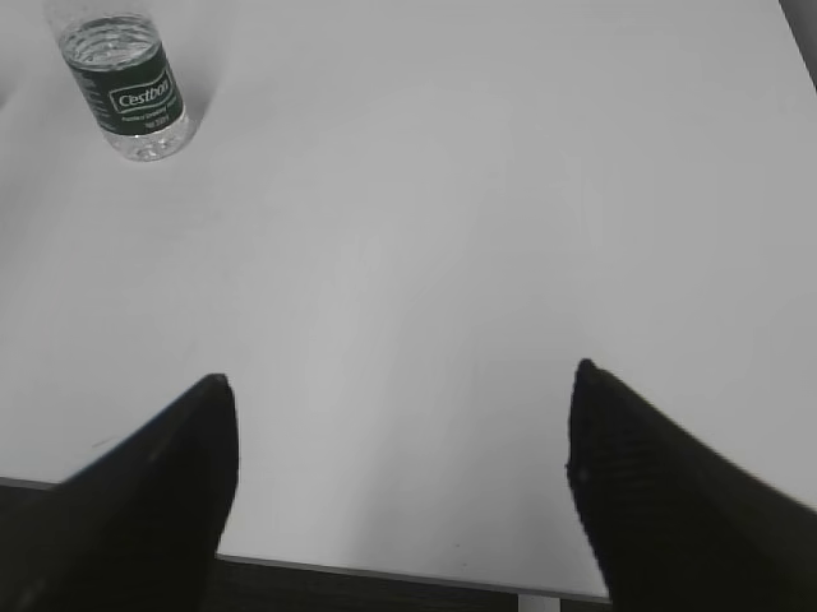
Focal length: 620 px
finger-to-green label gap:
37.0 centimeters
the bottle left or right of hand:
left
the bottle camera range:
37.9 centimeters
gripper line to the bottle, vertical (wrist cam):
4.8 centimeters up
